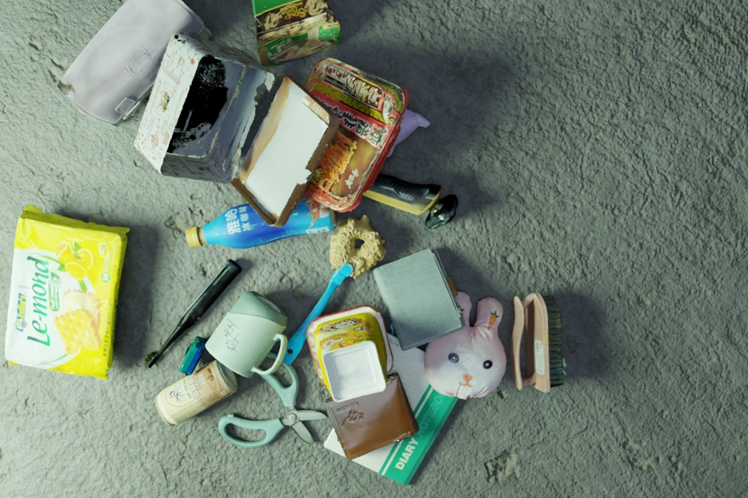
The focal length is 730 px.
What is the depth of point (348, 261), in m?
1.07
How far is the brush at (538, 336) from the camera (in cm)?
109.2
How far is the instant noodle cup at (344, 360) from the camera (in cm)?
103.9
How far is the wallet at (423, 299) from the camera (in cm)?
108.4
